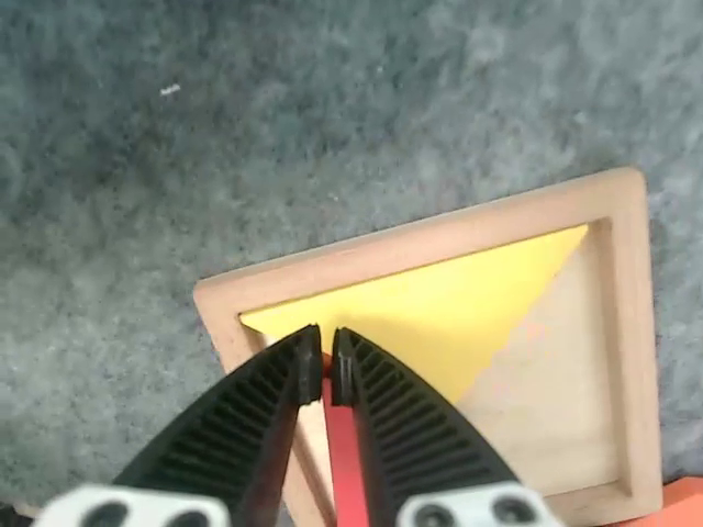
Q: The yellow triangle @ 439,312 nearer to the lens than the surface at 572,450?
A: Yes.
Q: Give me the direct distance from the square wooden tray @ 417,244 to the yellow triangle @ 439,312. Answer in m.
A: 0.023
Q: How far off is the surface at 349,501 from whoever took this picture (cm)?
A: 14.0
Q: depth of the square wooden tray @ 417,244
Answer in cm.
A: 13.8
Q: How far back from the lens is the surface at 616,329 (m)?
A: 0.151
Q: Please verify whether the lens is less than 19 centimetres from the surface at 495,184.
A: Yes.
